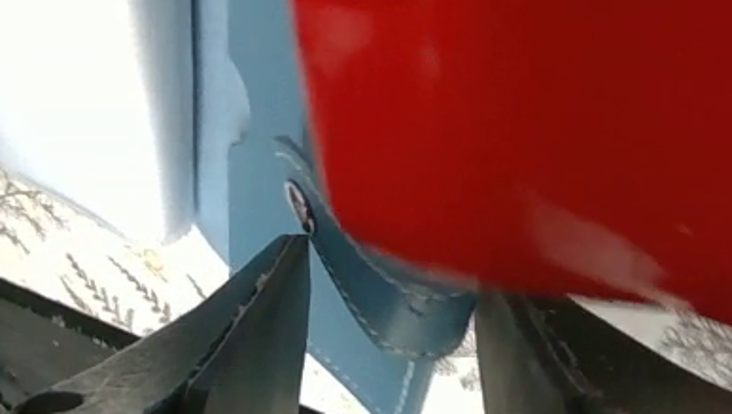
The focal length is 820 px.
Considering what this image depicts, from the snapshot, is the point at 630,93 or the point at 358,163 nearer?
the point at 630,93

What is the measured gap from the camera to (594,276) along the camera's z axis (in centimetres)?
11.8

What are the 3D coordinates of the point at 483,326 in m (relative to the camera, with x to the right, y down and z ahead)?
(0.019, 0.019, 0.136)

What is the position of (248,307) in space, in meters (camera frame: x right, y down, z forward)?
(-0.015, 0.013, 0.106)

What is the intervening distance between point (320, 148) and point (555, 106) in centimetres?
4.1

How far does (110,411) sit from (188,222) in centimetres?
12.8

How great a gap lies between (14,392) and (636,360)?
1.291 feet

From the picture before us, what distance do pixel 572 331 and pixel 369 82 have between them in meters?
0.046

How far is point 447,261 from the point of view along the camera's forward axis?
0.128 m

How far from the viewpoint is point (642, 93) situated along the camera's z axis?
0.328 feet

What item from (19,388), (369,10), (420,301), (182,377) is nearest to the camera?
(182,377)

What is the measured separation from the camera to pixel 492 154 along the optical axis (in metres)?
0.114

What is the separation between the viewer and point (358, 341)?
0.535 feet

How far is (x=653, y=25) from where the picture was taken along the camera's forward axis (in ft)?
0.312

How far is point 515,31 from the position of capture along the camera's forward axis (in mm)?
103

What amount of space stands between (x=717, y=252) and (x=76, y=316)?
0.852 ft

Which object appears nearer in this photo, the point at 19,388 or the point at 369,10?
the point at 369,10

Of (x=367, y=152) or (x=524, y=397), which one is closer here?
(x=524, y=397)

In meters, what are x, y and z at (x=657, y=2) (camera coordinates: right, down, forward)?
(0.034, -0.024, 0.094)

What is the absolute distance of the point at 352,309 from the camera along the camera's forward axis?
6.13 inches

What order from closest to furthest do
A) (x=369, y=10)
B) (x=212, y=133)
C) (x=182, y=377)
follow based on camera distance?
1. (x=182, y=377)
2. (x=369, y=10)
3. (x=212, y=133)

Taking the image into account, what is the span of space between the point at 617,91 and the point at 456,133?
23 millimetres

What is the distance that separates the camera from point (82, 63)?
0.531 ft
